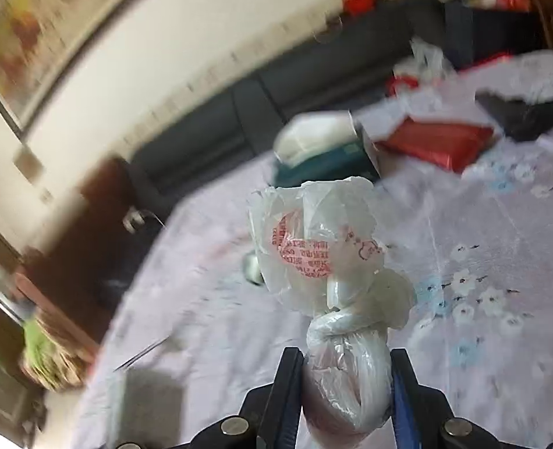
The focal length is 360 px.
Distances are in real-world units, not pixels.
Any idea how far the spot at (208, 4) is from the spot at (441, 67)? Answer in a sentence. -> distance from the spot at (208, 4) to the spot at (441, 67) is roughly 45.8 in
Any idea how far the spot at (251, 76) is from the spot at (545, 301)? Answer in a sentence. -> distance from the spot at (251, 76) to the spot at (545, 301) is roughly 62.6 in
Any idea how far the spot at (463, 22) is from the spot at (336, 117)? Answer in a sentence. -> distance from the spot at (463, 22) to the spot at (336, 117) is roughly 35.3 in
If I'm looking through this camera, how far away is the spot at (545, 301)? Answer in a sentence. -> The camera sees the spot at (545, 301) at a depth of 8.0 in.
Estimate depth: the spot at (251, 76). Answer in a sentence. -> By my estimate, the spot at (251, 76) is 61.8 in from the camera.
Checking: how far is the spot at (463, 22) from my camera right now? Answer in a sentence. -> The distance from the camera to the spot at (463, 22) comes out to 36.9 in.
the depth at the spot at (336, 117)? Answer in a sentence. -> The estimated depth of the spot at (336, 117) from the camera is 17.7 in.
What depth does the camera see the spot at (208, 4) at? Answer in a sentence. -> Looking through the camera, the spot at (208, 4) is about 60.1 in away.
